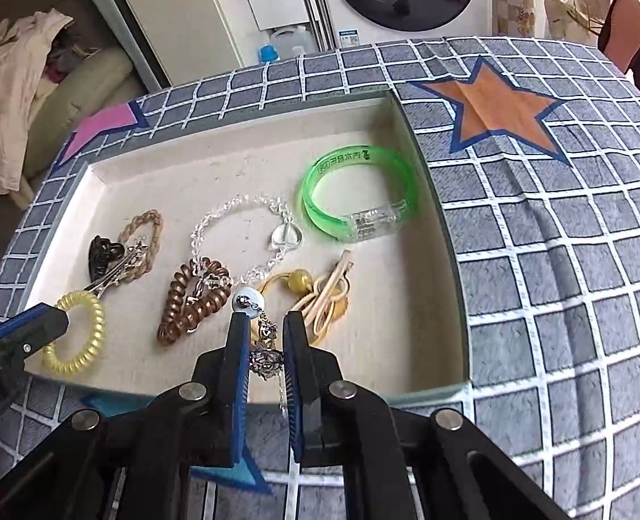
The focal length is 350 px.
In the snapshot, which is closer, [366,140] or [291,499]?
[291,499]

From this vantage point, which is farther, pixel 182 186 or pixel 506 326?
pixel 182 186

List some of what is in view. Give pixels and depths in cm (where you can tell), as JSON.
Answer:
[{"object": "clear crystal bracelet", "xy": [239, 223]}, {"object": "brown coil tie", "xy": [194, 303]}, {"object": "green bangle", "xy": [358, 189]}, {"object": "gold cord bracelet", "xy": [319, 297]}, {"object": "shallow white tray", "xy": [438, 280], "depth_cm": 17.7}, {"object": "pearl bead", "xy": [248, 301], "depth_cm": 14.4}]

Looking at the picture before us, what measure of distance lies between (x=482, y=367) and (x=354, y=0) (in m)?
1.17

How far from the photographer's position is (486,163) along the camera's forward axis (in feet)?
0.75

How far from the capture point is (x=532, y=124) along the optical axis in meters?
0.24

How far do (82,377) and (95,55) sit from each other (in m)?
1.09

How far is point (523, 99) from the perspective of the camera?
25.9cm

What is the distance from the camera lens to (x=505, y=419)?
14.4 centimetres

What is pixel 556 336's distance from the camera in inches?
6.22

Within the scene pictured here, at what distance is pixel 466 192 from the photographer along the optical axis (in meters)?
0.22

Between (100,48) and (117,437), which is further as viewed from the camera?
(100,48)

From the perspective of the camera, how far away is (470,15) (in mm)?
910

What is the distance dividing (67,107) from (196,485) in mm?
924

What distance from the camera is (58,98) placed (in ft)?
2.24

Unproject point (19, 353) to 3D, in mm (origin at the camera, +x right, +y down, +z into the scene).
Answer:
(-156, 54, 130)

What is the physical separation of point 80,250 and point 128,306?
9.8 centimetres

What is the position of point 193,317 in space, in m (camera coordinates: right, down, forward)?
(-0.070, 0.033, 0.185)
